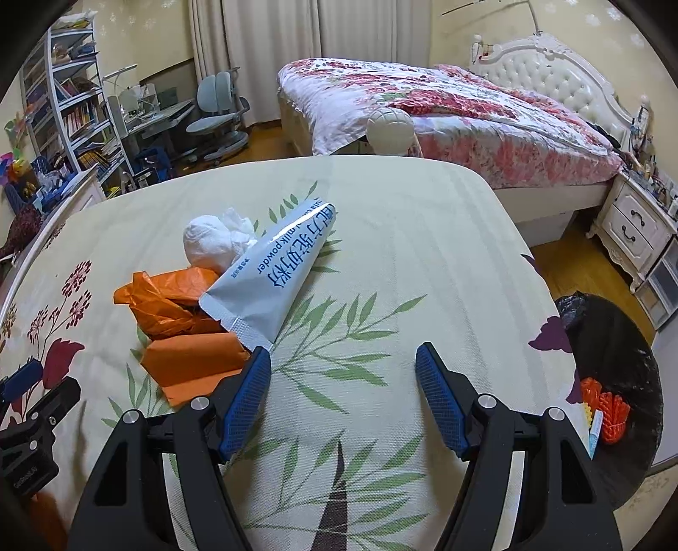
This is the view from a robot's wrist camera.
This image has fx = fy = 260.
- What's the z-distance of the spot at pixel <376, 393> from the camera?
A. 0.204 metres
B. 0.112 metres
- B. 0.112 metres
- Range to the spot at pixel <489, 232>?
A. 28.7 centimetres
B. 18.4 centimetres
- B. 18.4 centimetres
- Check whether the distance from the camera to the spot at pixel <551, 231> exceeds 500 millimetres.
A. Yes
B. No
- A. Yes
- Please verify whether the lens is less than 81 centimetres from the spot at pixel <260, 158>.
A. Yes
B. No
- B. No
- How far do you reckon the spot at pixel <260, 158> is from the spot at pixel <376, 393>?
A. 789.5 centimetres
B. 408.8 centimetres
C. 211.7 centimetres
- C. 211.7 centimetres
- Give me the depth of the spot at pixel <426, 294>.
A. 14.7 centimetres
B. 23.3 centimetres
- A. 14.7 centimetres
